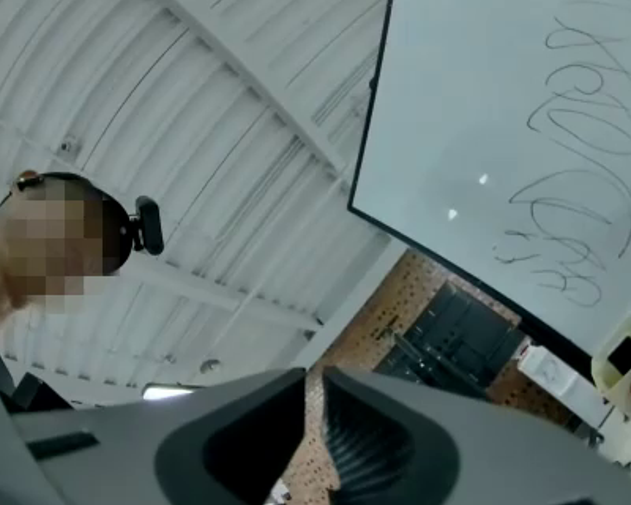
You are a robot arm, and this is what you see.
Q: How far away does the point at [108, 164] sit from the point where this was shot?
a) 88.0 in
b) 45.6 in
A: b) 45.6 in
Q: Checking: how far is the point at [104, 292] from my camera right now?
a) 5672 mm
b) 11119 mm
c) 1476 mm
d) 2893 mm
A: c) 1476 mm
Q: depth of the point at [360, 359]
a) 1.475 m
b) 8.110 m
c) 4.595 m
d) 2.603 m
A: d) 2.603 m
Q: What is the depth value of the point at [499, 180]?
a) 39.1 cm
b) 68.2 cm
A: a) 39.1 cm
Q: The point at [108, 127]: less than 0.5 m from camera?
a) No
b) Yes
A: a) No
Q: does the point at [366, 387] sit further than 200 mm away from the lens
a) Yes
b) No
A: b) No
